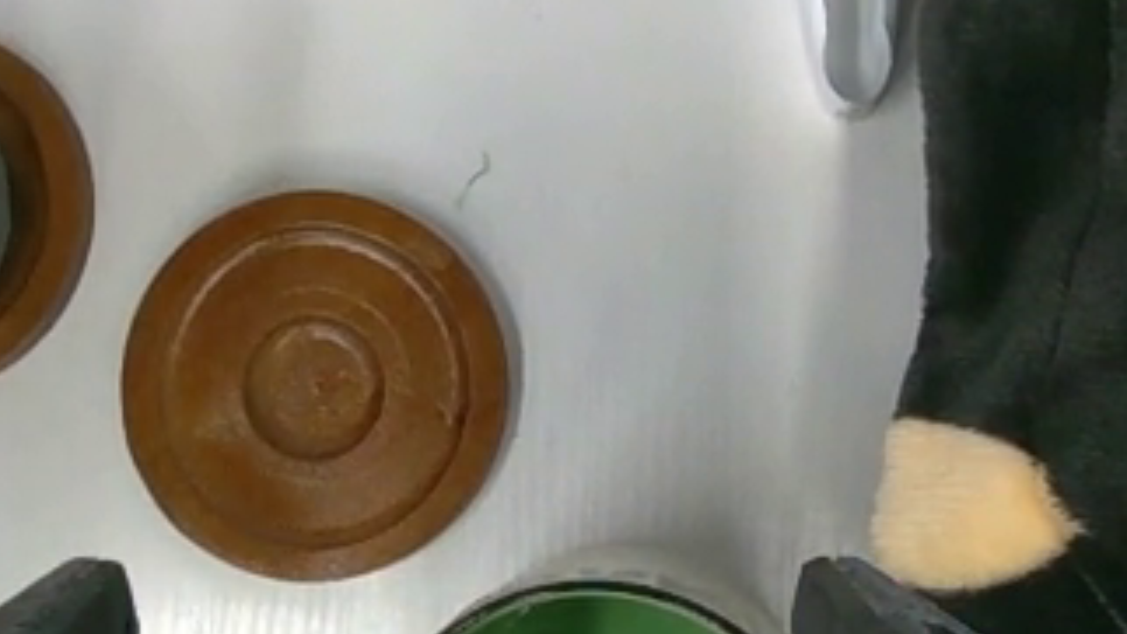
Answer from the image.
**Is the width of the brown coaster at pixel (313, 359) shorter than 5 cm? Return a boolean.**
False

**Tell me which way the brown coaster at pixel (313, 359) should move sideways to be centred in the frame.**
right

